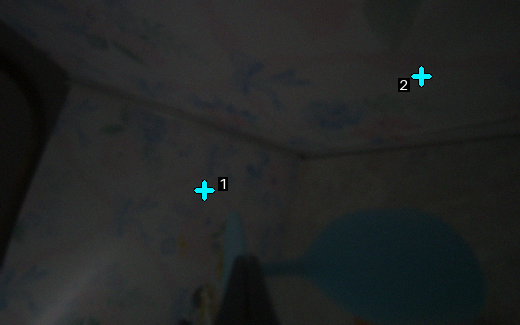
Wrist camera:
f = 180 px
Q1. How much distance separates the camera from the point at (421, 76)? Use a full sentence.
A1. By my estimate, the point at (421, 76) is 0.247 m from the camera.

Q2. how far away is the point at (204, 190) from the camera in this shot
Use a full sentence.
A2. Relative to the camera, the point at (204, 190) sits at a depth of 0.756 m.

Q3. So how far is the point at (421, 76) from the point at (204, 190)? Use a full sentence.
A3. Between the point at (421, 76) and the point at (204, 190), the distance is 0.690 m.

